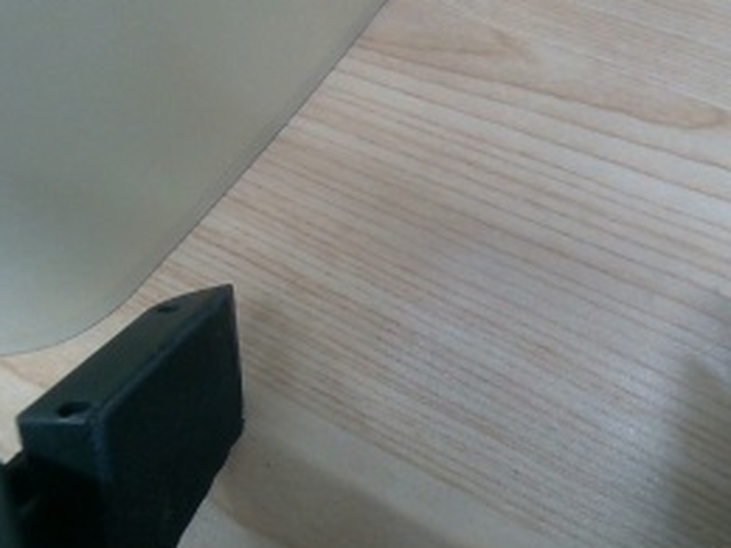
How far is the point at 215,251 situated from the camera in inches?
4.72

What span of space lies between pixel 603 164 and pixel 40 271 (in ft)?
0.338

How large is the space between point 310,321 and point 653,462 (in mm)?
62

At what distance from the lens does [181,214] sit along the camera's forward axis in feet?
0.383

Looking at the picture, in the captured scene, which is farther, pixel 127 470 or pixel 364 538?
pixel 364 538

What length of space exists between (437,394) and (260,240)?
46 millimetres

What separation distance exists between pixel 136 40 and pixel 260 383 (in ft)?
0.182

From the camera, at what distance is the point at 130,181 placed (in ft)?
0.334

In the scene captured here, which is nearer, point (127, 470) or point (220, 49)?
point (127, 470)

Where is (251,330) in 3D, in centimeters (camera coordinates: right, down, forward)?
(-2.0, 1.0, 11.1)

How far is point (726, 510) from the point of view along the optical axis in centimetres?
8.7

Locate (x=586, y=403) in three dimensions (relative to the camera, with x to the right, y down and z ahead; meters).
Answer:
(0.037, 0.021, 0.097)

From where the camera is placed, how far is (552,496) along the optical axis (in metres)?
0.091

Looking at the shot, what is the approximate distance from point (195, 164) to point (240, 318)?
0.029 meters

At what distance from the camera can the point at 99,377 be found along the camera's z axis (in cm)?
6.7

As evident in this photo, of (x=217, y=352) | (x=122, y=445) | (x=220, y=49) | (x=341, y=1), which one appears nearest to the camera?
(x=122, y=445)

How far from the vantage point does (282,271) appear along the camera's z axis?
0.380 feet

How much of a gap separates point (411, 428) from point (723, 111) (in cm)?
9.5

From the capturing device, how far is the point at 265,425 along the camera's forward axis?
10.2cm

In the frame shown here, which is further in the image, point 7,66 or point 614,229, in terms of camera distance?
point 614,229

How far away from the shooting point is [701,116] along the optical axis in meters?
0.124

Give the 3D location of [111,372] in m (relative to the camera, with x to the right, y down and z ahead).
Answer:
(-0.027, 0.011, 0.068)

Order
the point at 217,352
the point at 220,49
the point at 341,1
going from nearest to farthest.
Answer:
the point at 217,352 < the point at 220,49 < the point at 341,1
